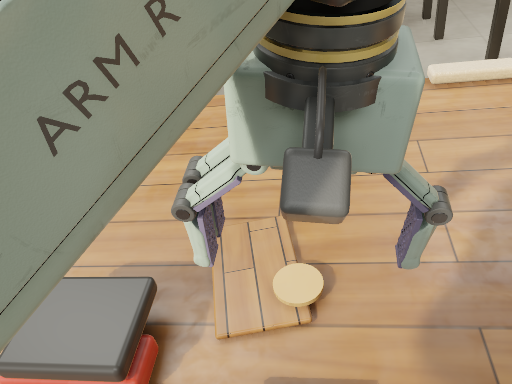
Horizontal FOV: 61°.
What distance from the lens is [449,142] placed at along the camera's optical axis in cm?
70.7

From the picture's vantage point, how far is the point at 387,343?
17.67 inches

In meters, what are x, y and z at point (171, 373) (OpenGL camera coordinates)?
(-0.090, -0.192, -0.457)

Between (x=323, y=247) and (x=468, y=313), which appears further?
(x=323, y=247)

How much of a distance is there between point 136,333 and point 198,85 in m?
0.40

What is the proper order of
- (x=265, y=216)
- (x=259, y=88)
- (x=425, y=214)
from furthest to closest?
1. (x=265, y=216)
2. (x=425, y=214)
3. (x=259, y=88)

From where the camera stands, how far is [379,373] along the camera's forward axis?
425 millimetres

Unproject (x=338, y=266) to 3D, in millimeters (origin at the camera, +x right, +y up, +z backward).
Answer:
(103, -93, -538)

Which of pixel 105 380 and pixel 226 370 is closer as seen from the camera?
pixel 105 380

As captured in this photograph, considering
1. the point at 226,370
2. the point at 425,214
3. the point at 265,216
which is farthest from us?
the point at 265,216

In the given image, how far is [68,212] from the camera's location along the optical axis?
0.09 meters

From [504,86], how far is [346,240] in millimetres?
510

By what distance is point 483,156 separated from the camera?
26.24 inches

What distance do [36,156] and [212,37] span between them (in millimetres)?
47

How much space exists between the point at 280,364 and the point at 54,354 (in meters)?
0.23

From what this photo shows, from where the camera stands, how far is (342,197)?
145 millimetres

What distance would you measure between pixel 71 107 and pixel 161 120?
0.02 m

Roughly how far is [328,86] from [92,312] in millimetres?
399

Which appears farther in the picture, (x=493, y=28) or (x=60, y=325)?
(x=493, y=28)

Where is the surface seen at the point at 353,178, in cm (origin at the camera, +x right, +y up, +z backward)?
(15.2, 2.1, -66.9)

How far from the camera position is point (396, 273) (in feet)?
1.70

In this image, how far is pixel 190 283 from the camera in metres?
0.55

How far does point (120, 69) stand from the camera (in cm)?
8.5
